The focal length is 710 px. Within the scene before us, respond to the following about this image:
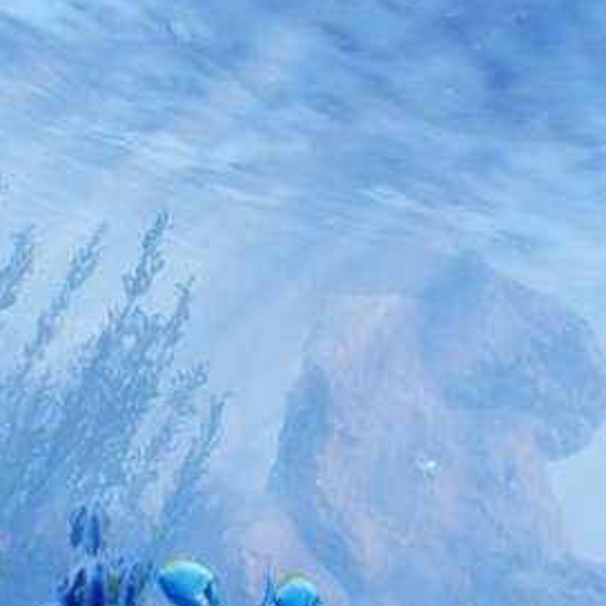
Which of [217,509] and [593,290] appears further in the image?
[593,290]

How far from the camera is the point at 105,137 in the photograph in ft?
90.0

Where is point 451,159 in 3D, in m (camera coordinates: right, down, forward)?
(3.58, -3.62, 17.41)

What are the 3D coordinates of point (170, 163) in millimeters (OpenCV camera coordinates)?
(-5328, -5649, 27554)

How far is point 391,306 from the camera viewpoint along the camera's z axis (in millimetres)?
23784

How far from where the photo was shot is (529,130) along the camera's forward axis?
48.1ft

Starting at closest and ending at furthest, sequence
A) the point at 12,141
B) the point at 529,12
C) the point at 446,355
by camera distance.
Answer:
the point at 529,12 < the point at 446,355 < the point at 12,141

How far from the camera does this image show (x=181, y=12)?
14992mm

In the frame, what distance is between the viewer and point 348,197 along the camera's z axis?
23187 mm

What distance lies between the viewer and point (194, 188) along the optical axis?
29801 millimetres

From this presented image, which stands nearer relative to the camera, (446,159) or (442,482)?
(446,159)

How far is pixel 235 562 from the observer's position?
18716 millimetres

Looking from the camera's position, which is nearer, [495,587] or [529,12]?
[529,12]

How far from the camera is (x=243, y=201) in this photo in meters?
28.8

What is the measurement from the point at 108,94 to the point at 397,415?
44.6ft

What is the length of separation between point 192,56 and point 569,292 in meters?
14.5

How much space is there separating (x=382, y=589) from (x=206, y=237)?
23.2 m

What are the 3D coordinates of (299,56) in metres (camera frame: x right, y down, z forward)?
(-0.08, -5.48, 15.07)

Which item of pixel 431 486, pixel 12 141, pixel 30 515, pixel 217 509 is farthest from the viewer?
pixel 12 141

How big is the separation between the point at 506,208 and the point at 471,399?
22.9 feet

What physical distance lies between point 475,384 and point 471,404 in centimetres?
70

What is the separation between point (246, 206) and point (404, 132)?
13.4m

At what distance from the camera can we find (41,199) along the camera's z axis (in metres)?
50.4
